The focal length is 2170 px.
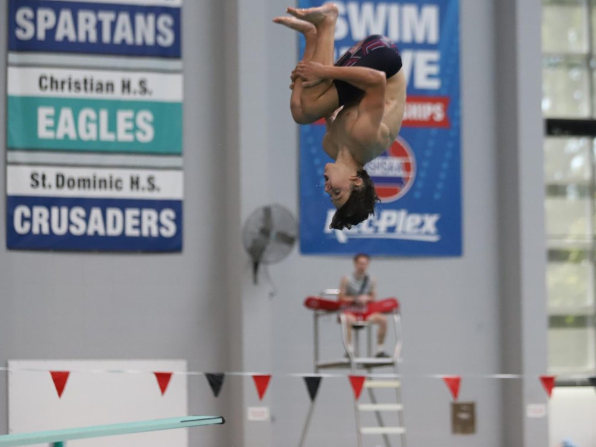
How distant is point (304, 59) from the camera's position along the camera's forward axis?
10.3m

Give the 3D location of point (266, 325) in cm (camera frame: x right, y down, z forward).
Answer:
(-27, 88, 1862)

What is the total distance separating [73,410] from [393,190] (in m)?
3.64

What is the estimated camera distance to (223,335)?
63.2 ft

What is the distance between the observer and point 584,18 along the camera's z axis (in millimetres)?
20927

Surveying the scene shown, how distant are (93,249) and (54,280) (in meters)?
0.45

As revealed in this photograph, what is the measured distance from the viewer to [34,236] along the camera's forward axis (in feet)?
61.1

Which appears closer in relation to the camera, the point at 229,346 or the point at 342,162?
the point at 342,162

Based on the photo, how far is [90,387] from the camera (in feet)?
60.6

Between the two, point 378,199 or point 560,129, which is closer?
point 378,199

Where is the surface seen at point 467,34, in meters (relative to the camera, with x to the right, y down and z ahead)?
(1.60, -1.78, 20.47)

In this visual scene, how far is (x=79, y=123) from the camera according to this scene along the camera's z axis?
1892 cm

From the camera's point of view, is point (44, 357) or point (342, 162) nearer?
point (342, 162)

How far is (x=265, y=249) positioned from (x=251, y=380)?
1269 mm

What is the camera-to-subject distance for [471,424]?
1992 centimetres

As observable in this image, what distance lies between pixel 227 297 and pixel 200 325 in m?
0.36

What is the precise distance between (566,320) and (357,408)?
3.86 metres

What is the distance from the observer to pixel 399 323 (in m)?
19.4

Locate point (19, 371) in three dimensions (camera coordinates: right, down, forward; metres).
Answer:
(-2.35, 1.26, 18.35)

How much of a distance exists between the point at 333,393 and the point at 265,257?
1.89m

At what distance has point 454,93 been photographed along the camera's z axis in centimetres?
2016
